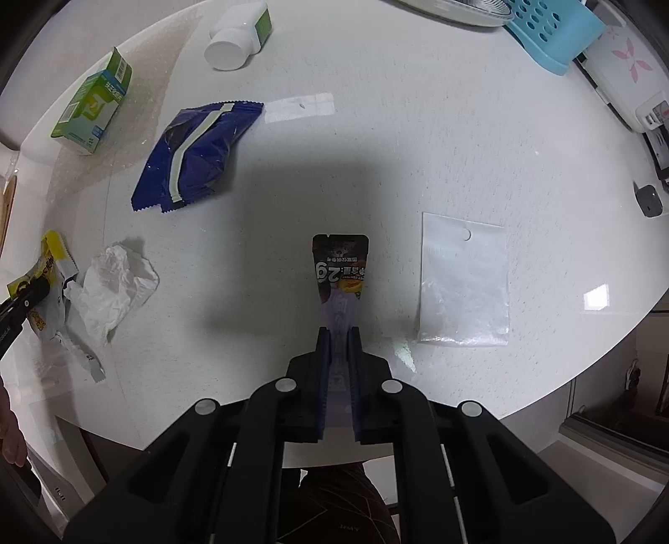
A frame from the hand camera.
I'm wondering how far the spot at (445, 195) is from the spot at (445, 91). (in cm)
About 9.6 centimeters

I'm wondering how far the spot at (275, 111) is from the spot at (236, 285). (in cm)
About 11.8 centimeters

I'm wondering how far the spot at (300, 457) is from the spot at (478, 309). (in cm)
About 14.1 centimeters

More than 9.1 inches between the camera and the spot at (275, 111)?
No

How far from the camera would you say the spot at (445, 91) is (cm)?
About 15.3 centimeters

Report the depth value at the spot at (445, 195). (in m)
About 0.144 meters

